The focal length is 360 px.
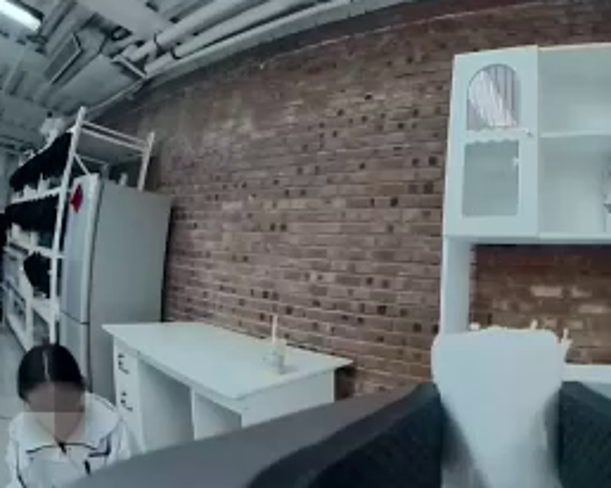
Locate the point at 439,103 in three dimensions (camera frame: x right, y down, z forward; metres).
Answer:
(0.530, -0.607, 1.383)

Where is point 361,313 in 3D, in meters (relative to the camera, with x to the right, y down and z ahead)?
(0.226, 0.304, 1.568)

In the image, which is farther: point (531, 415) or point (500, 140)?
point (500, 140)

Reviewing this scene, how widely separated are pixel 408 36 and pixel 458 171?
0.949 metres

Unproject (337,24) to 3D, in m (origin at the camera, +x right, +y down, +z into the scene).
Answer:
(0.091, -1.221, 1.865)

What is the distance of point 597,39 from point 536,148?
2.316 ft

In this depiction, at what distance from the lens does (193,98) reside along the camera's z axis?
2.722m

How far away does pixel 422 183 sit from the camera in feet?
4.614

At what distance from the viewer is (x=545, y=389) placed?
0.089 m

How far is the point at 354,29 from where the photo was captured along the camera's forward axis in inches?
69.81

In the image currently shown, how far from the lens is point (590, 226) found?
2.896ft

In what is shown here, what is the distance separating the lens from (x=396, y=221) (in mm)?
1479

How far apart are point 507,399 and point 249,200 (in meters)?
2.079

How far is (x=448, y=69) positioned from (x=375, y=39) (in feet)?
1.636

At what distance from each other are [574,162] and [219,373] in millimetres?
1457

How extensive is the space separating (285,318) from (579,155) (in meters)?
1.515

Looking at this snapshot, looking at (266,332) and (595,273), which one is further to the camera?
(266,332)

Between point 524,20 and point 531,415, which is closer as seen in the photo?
point 531,415

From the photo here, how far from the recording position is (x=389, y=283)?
1.482 metres

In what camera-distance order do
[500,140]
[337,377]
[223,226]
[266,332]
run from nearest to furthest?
[500,140] < [337,377] < [266,332] < [223,226]

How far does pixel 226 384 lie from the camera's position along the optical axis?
4.057 feet

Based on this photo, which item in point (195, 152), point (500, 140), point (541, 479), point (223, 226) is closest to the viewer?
point (541, 479)

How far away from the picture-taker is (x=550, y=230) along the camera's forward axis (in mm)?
972
